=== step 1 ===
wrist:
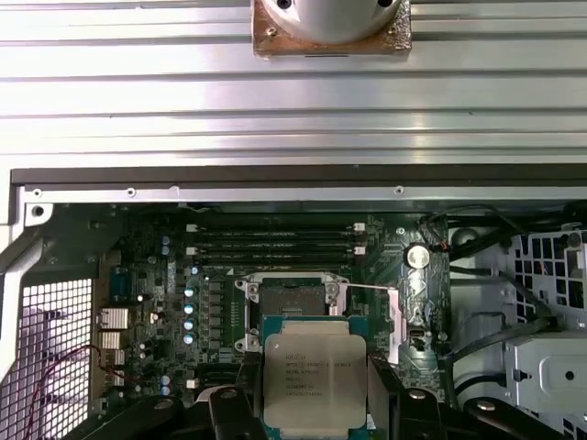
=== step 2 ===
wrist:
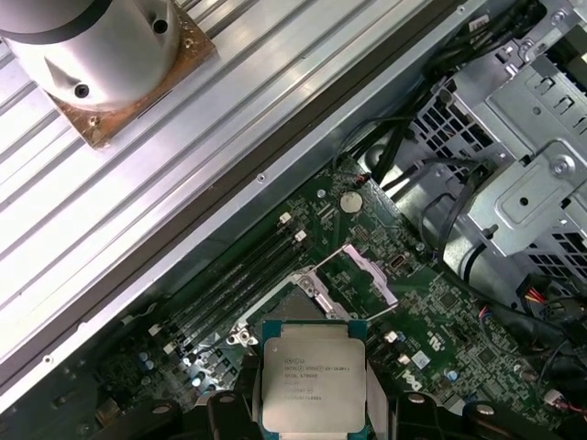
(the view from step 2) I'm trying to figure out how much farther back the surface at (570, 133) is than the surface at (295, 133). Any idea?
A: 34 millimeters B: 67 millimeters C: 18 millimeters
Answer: B
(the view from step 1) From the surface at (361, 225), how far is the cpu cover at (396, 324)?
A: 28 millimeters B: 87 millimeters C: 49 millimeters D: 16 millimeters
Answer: B
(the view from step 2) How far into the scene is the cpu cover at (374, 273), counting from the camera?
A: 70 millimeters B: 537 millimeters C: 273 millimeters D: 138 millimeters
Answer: C
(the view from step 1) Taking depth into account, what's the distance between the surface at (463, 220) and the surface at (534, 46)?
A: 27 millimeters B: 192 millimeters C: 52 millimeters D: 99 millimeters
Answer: B
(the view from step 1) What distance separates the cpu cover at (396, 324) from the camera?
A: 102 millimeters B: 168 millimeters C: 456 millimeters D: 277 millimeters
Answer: D
